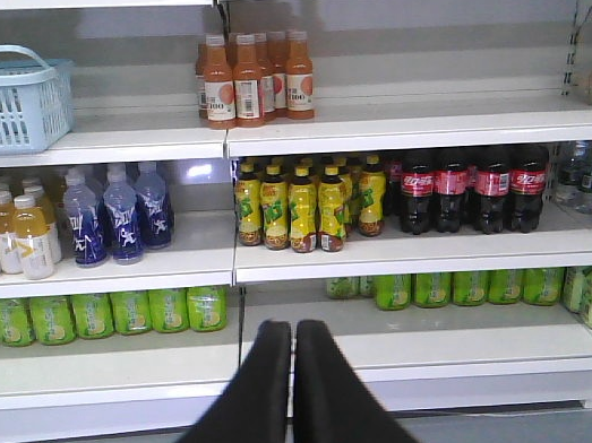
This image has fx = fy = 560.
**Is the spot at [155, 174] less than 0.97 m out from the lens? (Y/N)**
N.

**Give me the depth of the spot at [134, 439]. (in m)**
Around 1.36 m.

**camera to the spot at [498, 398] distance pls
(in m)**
Around 1.39 m.

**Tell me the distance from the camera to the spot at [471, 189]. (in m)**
Around 1.41 m.

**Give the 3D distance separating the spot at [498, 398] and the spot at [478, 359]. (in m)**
Around 0.13 m.

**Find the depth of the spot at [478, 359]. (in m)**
Around 1.36 m.

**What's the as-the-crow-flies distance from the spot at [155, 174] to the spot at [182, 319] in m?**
Around 0.40 m.

